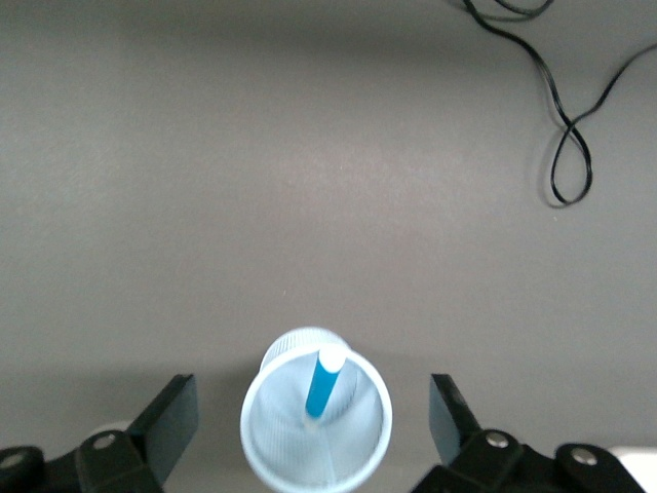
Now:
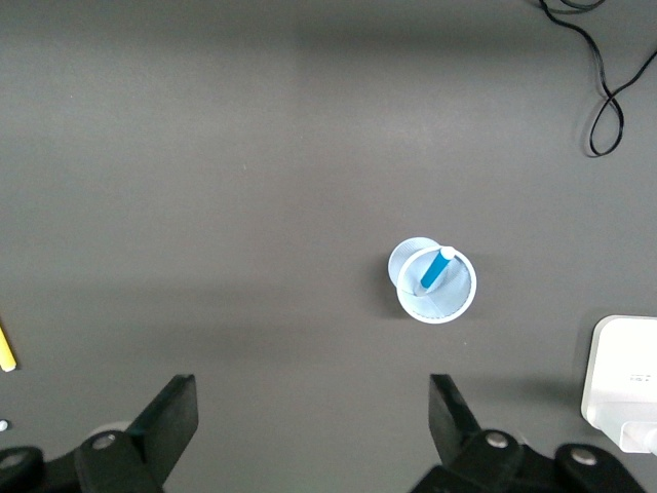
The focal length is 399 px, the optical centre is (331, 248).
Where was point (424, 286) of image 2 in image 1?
[311, 412]
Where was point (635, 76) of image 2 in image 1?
[598, 101]
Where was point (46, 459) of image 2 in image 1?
on the gripper
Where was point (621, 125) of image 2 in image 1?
[589, 165]
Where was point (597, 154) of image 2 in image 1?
[564, 203]
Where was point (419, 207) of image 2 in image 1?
[309, 279]
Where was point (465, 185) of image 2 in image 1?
[380, 245]
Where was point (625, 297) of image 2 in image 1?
[631, 417]
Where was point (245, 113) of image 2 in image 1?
[33, 129]
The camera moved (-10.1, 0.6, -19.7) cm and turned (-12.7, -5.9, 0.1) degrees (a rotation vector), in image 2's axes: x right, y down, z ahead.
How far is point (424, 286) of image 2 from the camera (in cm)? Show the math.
Same point in image 1: (311, 412)
Lens distortion: small
Corrected for the turn = (311, 412) rotated by (12.7, 5.9, -0.1) degrees = (352, 316)
Shift in x = 352 − 424 = -72 px
Pixels from centre = 352 − 331 = 21 px
Depth = (focal length × move right − pixels from centre × move ahead) ÷ shift = (399 × (-10.1) − 21 × (-19.7)) ÷ (-72) = (-4029.9 − (-413.7)) ÷ (-72) = -3616.2 ÷ (-72) = 50.2 cm
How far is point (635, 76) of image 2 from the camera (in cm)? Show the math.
Same point in image 1: (598, 101)
Lens distortion: small
Corrected for the turn = (598, 101) rotated by (12.7, 5.9, -0.1) degrees = (702, -30)
Shift in y = -30 − 76 = -106 px
Pixels from centre = -30 − 248 = -278 px
Depth = (focal length × move down − pixels from centre × move ahead) ÷ shift = (399 × 0.6 − (-278) × (-19.7)) ÷ (-106) = (239.4 − 5476.6) ÷ (-106) = -5237.2 ÷ (-106) = 49.4 cm
